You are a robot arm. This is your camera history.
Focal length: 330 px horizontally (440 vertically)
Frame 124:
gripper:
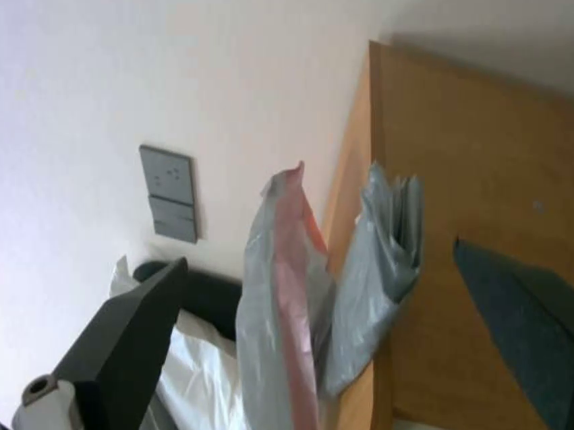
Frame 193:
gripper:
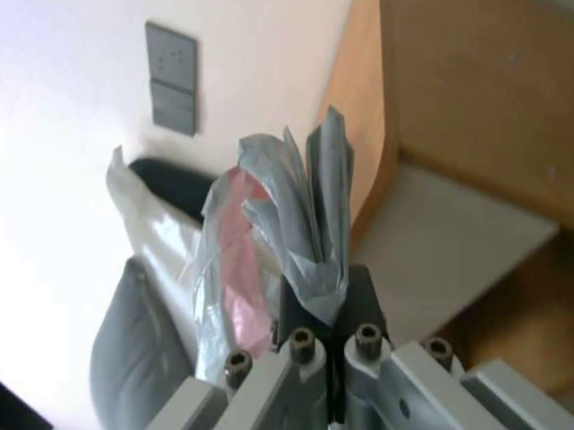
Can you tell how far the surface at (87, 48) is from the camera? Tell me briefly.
The depth is 629 mm.
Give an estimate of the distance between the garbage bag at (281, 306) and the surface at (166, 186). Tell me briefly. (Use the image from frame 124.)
Around 413 mm, point to point.
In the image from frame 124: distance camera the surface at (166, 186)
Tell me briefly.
608 mm.
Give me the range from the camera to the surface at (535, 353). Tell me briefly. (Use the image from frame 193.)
The surface at (535, 353) sits about 482 mm away.
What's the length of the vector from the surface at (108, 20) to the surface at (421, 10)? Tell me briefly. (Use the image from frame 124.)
About 401 mm, straight-line.
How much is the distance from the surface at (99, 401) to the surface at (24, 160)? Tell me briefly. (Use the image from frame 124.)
approx 722 mm
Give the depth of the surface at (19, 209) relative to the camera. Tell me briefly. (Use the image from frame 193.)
I'd say 972 mm.
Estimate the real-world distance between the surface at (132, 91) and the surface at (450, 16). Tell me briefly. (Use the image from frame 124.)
Around 446 mm, point to point.
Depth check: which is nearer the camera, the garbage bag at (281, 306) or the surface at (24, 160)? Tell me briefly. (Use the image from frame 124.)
That's the garbage bag at (281, 306).
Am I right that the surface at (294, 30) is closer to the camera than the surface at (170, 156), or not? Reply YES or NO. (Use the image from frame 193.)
YES
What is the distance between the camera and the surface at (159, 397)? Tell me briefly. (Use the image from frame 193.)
Its depth is about 645 mm.
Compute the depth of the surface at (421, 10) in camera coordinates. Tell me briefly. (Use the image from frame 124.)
About 378 mm from the camera.
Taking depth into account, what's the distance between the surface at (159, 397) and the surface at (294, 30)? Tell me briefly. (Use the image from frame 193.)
About 574 mm apart.
